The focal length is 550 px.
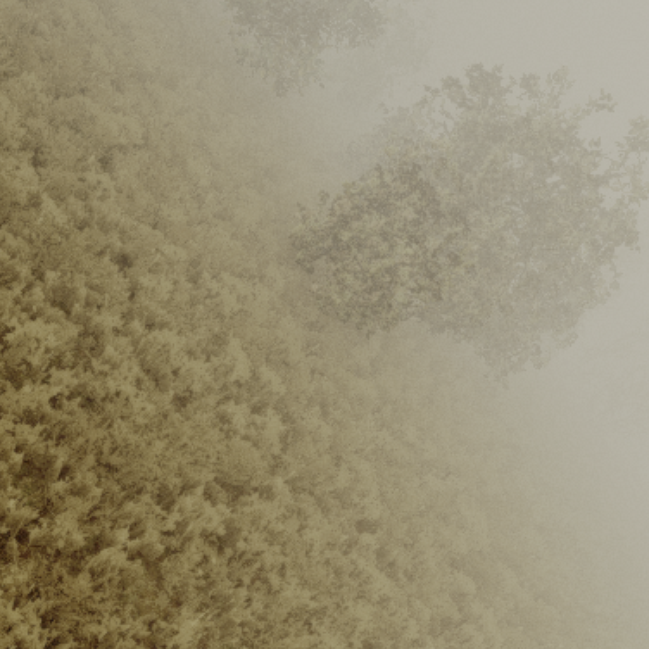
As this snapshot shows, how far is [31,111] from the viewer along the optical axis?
8.27 meters

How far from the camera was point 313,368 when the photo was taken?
34.5 ft

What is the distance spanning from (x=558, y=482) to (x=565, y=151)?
1094 cm

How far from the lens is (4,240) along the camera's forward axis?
22.0 feet

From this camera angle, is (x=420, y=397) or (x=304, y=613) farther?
(x=420, y=397)

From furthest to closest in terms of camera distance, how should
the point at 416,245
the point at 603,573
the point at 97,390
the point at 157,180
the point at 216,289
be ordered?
the point at 603,573 → the point at 416,245 → the point at 157,180 → the point at 216,289 → the point at 97,390

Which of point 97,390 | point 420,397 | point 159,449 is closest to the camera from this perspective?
point 159,449

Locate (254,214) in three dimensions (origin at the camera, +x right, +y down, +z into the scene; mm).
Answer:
(-1446, -2164, 11970)

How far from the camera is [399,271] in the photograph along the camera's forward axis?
10.7m

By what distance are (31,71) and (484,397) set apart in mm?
15120

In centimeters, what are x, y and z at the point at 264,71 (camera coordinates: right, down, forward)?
(-192, -791, 1936)

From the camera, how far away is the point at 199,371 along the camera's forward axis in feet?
23.3

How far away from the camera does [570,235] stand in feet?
44.7

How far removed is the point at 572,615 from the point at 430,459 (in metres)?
4.58

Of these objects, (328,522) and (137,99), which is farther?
(137,99)

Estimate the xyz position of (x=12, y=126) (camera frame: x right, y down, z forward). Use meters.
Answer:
(-3.91, -2.40, 7.40)

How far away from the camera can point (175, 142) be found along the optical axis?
11641 mm

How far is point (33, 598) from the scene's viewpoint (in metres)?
3.95

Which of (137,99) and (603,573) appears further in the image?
(603,573)

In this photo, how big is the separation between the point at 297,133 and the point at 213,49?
440cm

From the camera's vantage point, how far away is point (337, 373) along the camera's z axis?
10.5 m

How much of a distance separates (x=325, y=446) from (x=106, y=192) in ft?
16.4

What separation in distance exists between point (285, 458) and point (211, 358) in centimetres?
172
